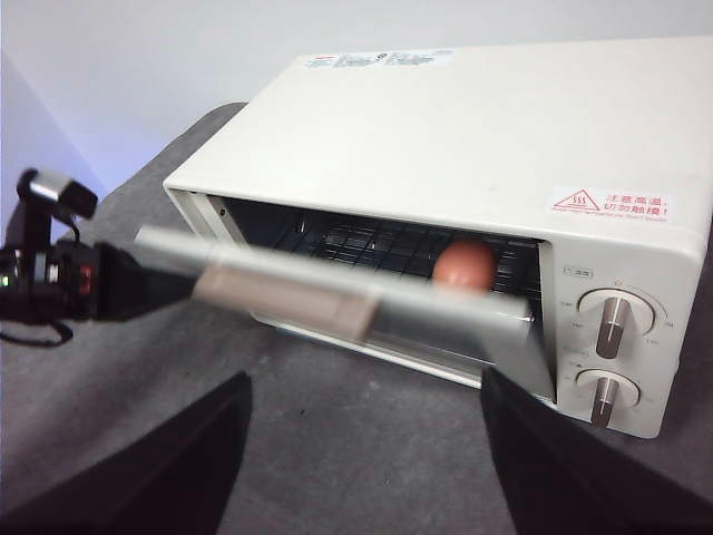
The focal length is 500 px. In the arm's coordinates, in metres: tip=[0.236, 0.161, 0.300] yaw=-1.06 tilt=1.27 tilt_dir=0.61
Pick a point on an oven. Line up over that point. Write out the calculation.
Oven: pixel (468, 124)
Going straight down, the gripper lands at: (435, 518)
Offset right in the picture ≈ 0.052 m
Offset up in the picture ≈ 0.240 m
Picture right, in the arm's axes = (cos(yaw), sin(yaw)) = (cos(-1.06), sin(-1.06)) = (0.489, -0.872)
Picture up, in the arm's axes = (-sin(yaw), cos(yaw)) = (0.872, 0.489)
Move = offset right × picture right + offset up × picture up = 0.052 × (0.489, -0.872) + 0.240 × (0.872, 0.489) = (0.235, 0.072) m
New position = tip + move = (0.236, 0.161) + (0.235, 0.072) = (0.471, 0.233) m
Distance to move = √(0.235² + 0.072²) = 0.246 m
Lined up before moving (within 0.02 m)? 0.246 ≥ 0.02, so no
